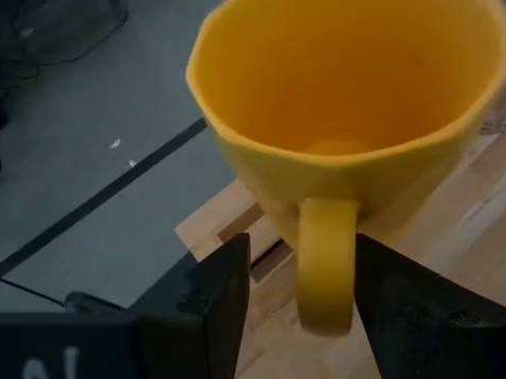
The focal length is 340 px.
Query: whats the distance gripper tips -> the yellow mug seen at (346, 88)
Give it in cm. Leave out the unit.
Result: 6.9
